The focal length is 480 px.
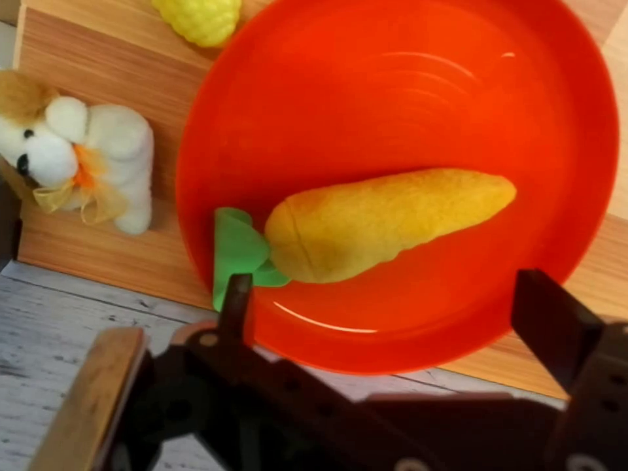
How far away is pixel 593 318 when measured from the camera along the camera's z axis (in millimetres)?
129

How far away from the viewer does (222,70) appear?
183 mm

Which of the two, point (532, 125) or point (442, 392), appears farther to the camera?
point (442, 392)

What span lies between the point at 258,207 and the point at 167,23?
8.2 centimetres

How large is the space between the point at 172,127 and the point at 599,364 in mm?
175

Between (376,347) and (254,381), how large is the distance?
15.6 cm

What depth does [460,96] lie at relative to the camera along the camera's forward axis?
0.206m

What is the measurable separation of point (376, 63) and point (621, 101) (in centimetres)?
11.4

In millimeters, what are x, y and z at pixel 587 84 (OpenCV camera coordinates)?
(110, -61, 196)

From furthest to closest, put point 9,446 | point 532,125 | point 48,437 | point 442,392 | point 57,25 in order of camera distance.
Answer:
point 442,392
point 532,125
point 57,25
point 9,446
point 48,437

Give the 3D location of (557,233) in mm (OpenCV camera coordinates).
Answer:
(112, -1, 224)

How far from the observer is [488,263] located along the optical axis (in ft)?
0.772

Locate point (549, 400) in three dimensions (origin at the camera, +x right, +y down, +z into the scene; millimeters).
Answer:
(136, 96, 281)

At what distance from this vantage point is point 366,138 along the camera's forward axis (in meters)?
0.210

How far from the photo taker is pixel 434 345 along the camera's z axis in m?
0.237

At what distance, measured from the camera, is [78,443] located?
8.1 cm

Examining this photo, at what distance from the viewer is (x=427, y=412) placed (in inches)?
3.66

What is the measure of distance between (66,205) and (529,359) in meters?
0.248

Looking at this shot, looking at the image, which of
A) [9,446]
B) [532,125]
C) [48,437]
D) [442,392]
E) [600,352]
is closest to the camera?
[48,437]

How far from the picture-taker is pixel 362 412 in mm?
84

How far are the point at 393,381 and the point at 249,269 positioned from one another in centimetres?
10.4

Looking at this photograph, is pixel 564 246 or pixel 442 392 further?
pixel 442 392

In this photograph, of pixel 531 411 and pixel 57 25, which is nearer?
pixel 531 411
